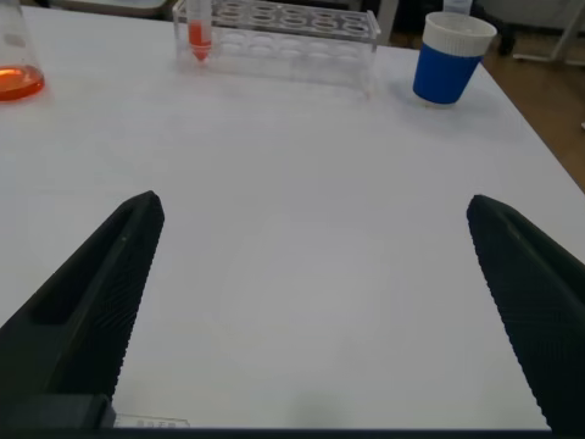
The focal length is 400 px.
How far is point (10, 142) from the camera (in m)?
0.363
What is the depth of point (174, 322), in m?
0.248
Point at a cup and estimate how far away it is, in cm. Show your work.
Pixel: (457, 37)
Opposite edges: (423, 42), (472, 71)
Apparent span = sqrt((472 - 423)**2 + (71 - 42)**2) = 57 px
Real span ~ 6.5 cm
Depth = focal length * real span / apparent span = 400 * 6.5 / 57 = 45.6 cm
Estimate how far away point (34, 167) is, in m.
0.341
